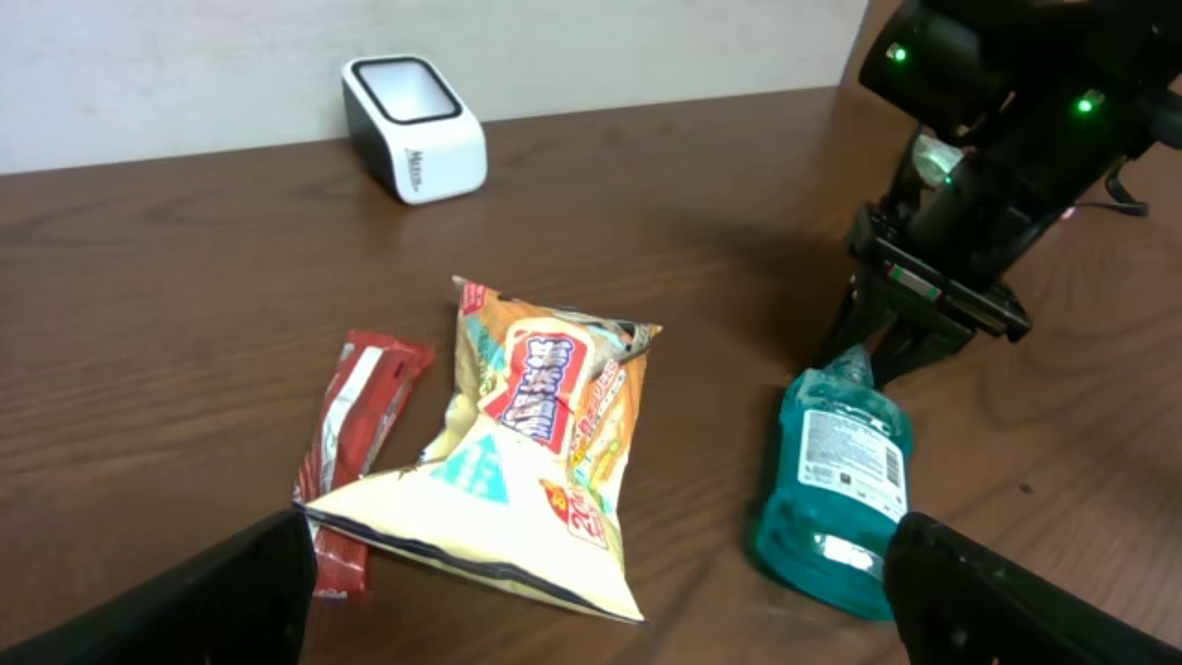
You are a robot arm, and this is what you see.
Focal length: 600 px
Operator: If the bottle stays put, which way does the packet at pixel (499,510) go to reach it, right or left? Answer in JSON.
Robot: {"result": "right"}
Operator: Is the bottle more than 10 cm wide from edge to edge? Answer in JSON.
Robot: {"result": false}
